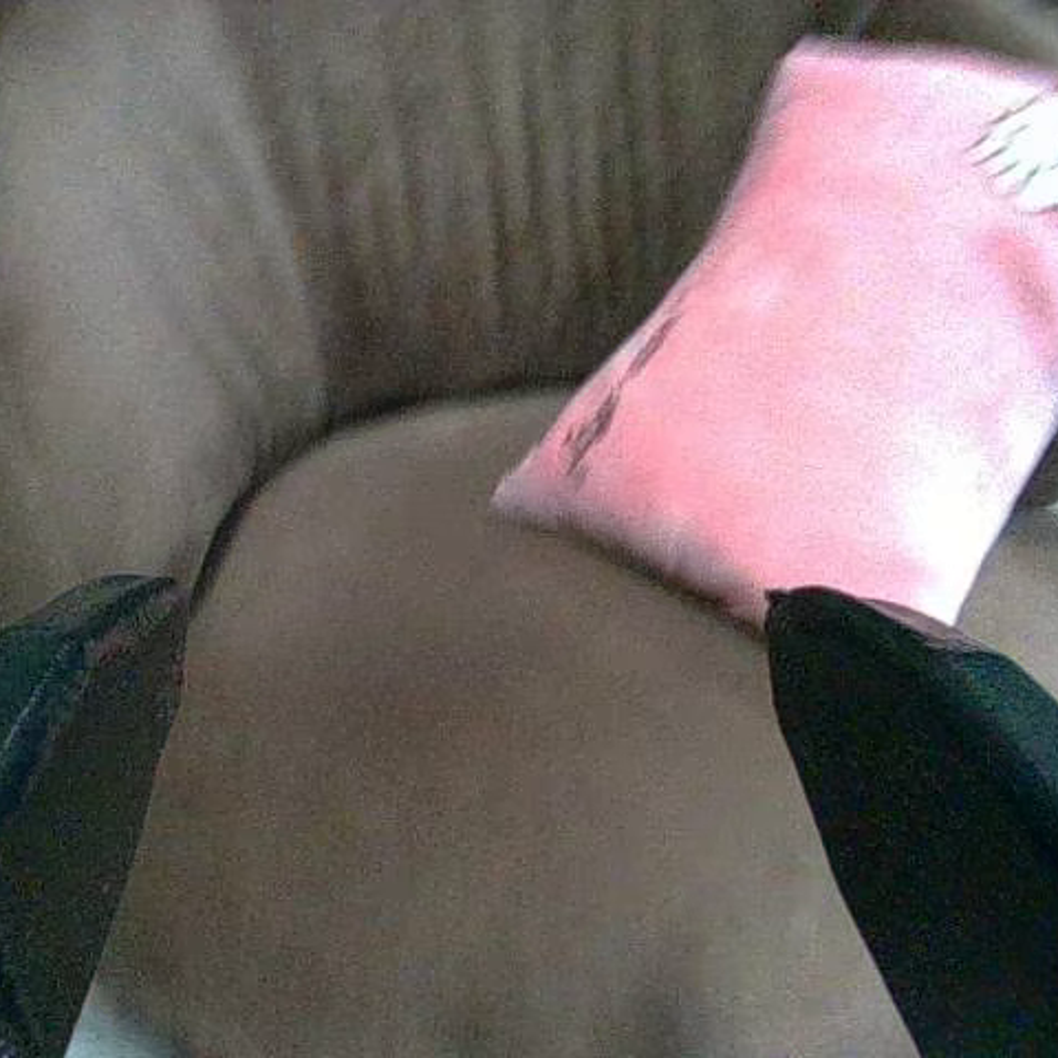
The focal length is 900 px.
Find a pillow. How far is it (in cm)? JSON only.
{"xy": [832, 413], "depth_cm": 50.3}
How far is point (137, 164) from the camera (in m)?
0.494
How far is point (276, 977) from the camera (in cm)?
41.9
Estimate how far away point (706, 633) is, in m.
0.538
